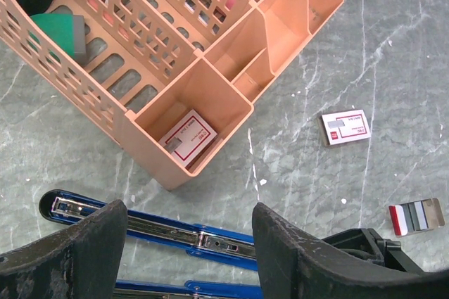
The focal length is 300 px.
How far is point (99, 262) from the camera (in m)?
0.11
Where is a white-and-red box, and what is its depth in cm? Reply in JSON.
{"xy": [192, 130], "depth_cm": 31.2}
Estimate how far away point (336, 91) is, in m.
0.40
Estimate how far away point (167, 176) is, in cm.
26.8
